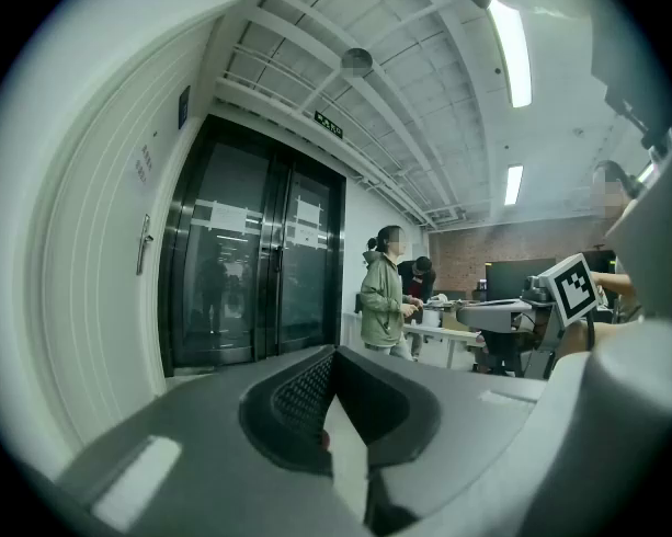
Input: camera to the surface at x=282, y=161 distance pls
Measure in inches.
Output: 64.3 in
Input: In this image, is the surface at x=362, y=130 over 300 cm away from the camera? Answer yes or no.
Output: no
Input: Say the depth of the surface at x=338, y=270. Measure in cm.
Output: 202.8 cm
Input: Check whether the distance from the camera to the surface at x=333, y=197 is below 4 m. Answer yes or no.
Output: yes
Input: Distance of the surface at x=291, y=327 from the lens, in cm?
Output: 167.6 cm
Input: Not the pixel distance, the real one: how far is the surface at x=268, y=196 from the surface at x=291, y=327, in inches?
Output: 54.5 in
